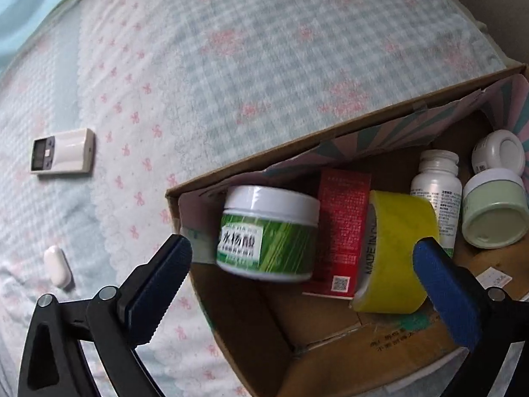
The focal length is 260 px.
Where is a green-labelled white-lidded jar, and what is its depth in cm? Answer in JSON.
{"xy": [267, 235], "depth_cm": 15.7}
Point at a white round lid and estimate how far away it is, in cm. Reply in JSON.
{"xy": [500, 154], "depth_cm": 19.7}
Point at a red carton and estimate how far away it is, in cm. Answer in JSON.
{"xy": [342, 239], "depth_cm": 19.5}
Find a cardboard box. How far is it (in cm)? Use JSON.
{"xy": [282, 385], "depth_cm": 14.9}
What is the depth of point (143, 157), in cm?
25.6
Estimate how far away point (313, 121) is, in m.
0.260
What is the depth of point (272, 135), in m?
0.259
